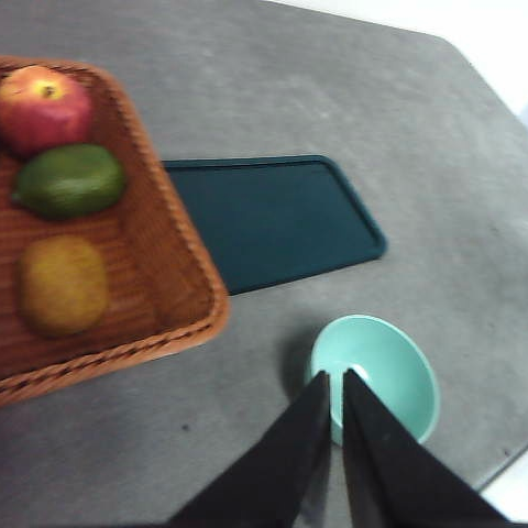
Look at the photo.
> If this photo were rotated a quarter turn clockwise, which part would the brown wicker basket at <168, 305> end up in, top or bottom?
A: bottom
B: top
B
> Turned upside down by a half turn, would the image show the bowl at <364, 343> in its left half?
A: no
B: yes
B
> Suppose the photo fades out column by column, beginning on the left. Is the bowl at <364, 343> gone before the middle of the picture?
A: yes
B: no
B
